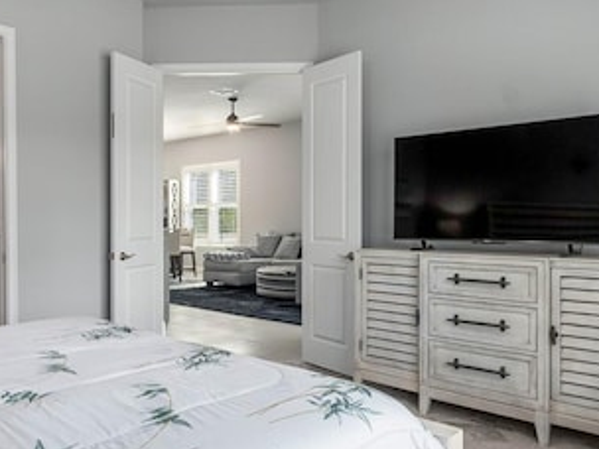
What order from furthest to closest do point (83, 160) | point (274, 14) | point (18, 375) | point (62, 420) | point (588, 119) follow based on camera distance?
point (274, 14)
point (83, 160)
point (588, 119)
point (18, 375)
point (62, 420)

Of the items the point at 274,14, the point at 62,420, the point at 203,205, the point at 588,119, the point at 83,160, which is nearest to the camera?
the point at 62,420

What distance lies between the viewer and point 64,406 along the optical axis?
4.33 ft

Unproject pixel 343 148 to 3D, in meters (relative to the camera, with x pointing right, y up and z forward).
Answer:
(0.28, 0.53, 4.22)

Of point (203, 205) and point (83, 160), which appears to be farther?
point (203, 205)

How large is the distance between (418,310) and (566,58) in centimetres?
164

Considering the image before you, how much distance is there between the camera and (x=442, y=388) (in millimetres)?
3433

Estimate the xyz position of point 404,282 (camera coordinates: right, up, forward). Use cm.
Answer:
(60, -35, 362)

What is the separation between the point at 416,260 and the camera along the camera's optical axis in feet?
11.7

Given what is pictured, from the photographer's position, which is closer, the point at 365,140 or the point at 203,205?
the point at 365,140

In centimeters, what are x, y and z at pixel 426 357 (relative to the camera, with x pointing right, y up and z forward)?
(70, -77, 349)

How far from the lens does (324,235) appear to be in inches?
171

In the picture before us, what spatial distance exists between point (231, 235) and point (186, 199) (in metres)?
1.34

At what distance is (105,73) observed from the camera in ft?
13.3

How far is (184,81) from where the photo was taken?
22.9 ft

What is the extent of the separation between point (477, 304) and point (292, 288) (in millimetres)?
4563

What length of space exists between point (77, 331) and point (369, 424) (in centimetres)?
131

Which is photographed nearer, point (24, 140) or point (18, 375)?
point (18, 375)

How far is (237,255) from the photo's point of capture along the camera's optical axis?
369 inches

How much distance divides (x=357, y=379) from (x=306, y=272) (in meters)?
0.96

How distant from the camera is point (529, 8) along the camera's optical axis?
3732 mm

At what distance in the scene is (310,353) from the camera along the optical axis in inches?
176

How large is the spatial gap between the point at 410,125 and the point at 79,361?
3.04 meters
